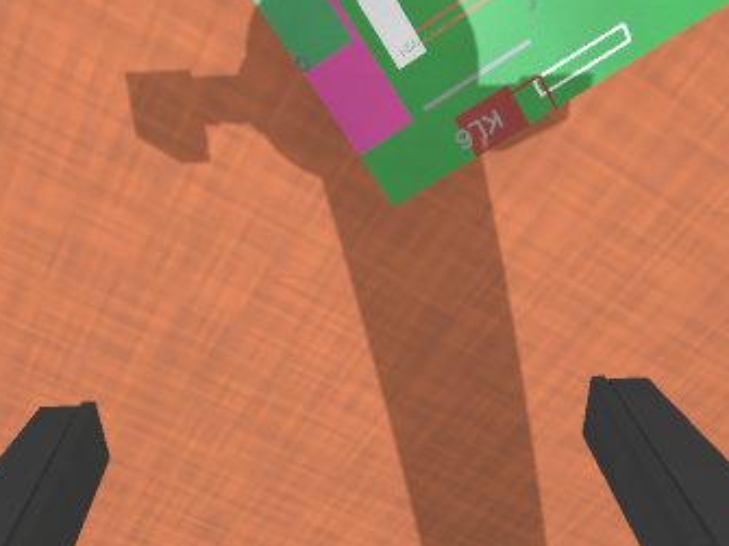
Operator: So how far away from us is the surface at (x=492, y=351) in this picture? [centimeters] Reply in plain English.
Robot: Approximately 25 cm.
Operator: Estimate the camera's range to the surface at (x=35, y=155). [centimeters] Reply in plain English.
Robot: Around 21 cm.
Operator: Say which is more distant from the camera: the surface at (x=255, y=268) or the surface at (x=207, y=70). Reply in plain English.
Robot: The surface at (x=255, y=268), by depth.
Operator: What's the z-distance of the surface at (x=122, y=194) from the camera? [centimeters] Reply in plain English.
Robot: The surface at (x=122, y=194) sits about 22 cm away.
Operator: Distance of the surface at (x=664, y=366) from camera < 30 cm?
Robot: Yes.
